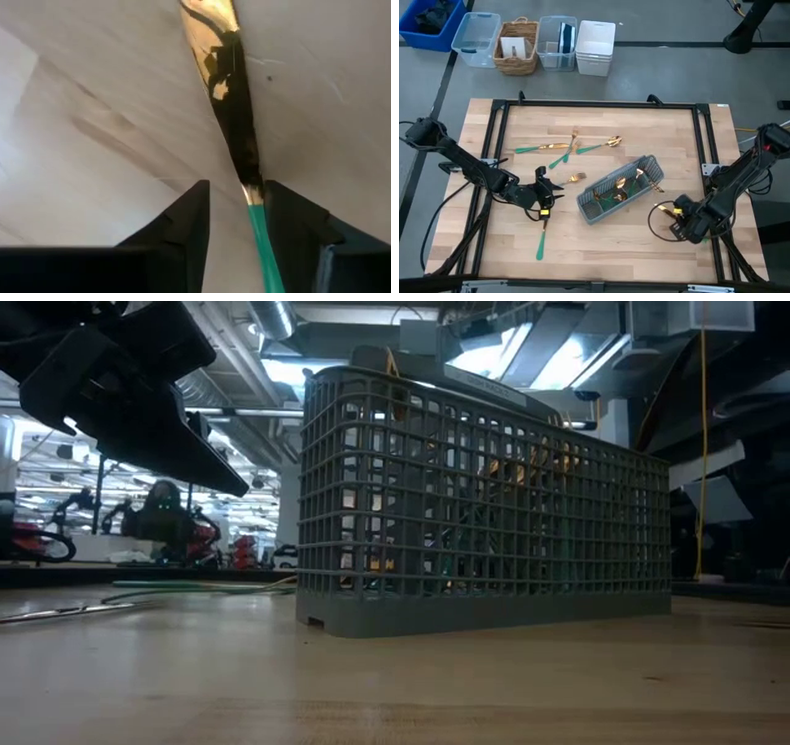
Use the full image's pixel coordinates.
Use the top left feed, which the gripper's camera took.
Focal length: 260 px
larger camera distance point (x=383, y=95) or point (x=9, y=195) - point (x=9, y=195)
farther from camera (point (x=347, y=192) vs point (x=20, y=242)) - point (x=20, y=242)
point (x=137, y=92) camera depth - 11 cm
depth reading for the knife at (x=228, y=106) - 10 cm
